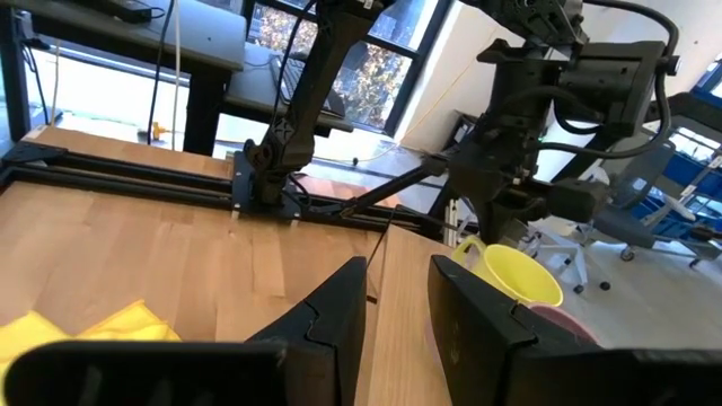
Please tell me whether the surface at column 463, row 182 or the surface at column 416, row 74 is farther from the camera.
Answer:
the surface at column 416, row 74
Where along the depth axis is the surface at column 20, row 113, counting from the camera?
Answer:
84.6 cm
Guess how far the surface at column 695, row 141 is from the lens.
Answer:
298.0 cm
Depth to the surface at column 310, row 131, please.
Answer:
60.7 cm
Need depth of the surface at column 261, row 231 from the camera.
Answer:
64.1 cm
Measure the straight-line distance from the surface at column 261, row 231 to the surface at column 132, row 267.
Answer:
20.6 cm
